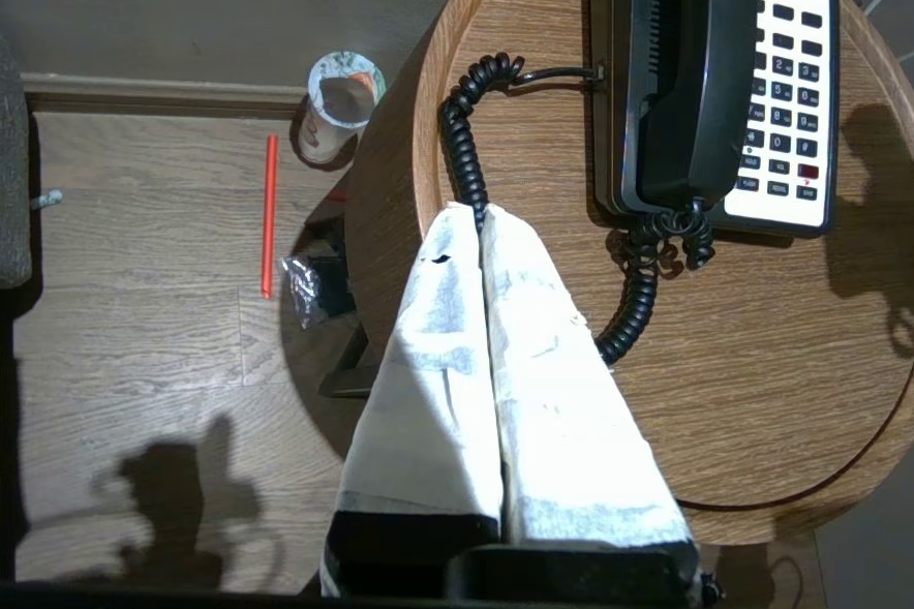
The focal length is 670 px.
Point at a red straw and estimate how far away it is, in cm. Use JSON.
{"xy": [272, 142], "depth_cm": 94.1}
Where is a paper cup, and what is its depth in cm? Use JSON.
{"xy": [345, 80], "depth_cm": 80.0}
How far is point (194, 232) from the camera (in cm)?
88.6
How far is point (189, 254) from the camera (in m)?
0.879
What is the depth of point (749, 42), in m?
0.328
